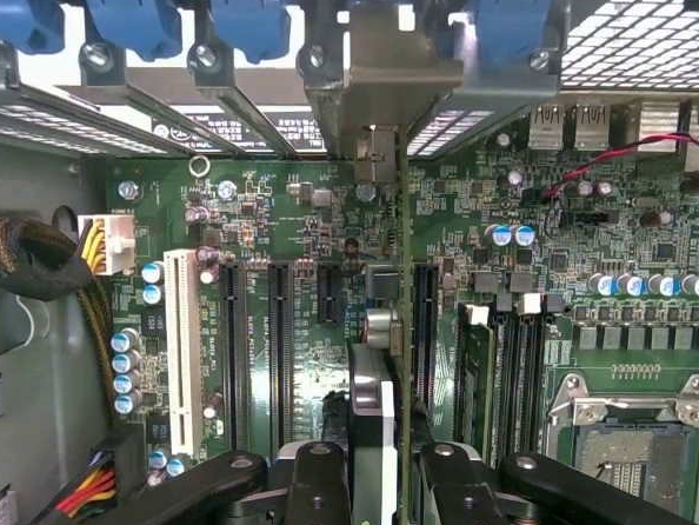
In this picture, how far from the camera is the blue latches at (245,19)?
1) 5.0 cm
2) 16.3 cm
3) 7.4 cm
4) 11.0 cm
3
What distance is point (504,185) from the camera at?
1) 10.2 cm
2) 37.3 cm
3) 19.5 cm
3
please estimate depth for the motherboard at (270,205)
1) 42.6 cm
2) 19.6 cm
2
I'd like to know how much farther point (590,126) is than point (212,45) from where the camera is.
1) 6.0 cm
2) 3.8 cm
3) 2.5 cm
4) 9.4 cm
4
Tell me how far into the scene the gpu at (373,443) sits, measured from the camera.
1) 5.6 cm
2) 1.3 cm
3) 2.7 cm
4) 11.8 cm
4
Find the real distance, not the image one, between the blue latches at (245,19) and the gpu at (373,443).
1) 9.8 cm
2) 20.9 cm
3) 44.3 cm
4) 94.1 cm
1
